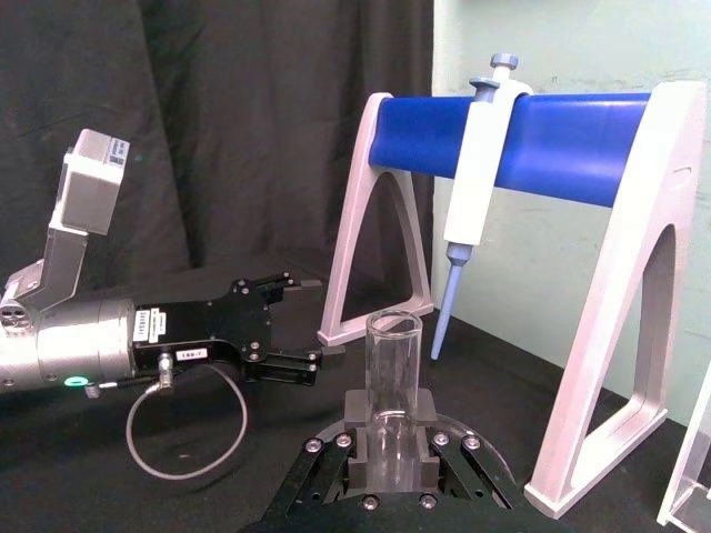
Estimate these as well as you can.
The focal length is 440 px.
From where the camera stands, is pixel (144, 358) or pixel (87, 86) closer?
1. pixel (144, 358)
2. pixel (87, 86)
-> 1. pixel (144, 358)
Estimate how far from the lens pixel (290, 282) is.
1. 103 centimeters
2. 63 centimeters
3. 39 centimeters
-> 3. 39 centimeters
Camera distance of pixel (134, 43)?
1. 94 centimeters
2. 36 centimeters
3. 23 centimeters
4. 58 centimeters
-> 4. 58 centimeters
Ranking pixel (149, 103) and pixel (311, 81) by distance from the camera, which comes out farther?
1. pixel (311, 81)
2. pixel (149, 103)
-> 1. pixel (311, 81)
Please estimate how far pixel (290, 282) lies from pixel (279, 217).
1. 43 centimeters
2. 29 centimeters
-> 1. 43 centimeters
Is pixel (279, 217) less than 32 centimeters out from the lens?
1. Yes
2. No
-> 2. No
